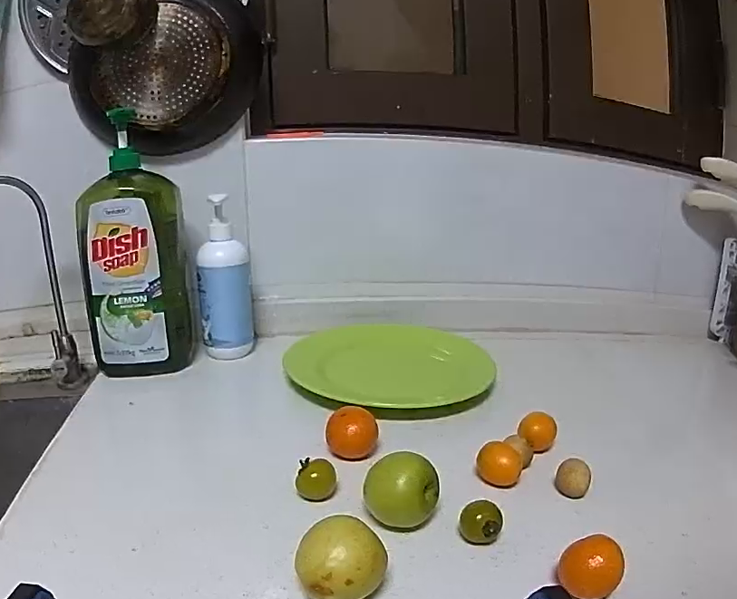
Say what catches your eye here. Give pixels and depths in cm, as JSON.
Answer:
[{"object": "bare green plate", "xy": [390, 369], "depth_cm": 58.8}]

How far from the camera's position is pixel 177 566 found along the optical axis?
0.292 m

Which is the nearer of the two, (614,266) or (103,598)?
(103,598)

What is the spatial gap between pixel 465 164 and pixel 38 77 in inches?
21.40

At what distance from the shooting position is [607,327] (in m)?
0.767

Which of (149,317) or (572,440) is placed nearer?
(572,440)

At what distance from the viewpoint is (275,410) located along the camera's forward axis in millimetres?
500

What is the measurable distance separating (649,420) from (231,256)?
1.544 feet

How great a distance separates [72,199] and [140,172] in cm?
14.9

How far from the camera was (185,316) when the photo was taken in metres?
0.588

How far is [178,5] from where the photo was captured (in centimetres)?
54.4

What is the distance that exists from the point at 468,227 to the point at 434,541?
1.533 feet

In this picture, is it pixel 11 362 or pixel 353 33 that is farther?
pixel 353 33

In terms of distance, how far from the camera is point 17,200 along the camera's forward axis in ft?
2.000

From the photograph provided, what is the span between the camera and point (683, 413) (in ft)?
1.726

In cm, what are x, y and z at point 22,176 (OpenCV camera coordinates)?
(-42.6, -18.2, 60.2)

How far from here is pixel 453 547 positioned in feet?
1.062

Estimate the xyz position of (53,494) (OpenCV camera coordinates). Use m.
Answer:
(-0.239, 0.140, 0.354)
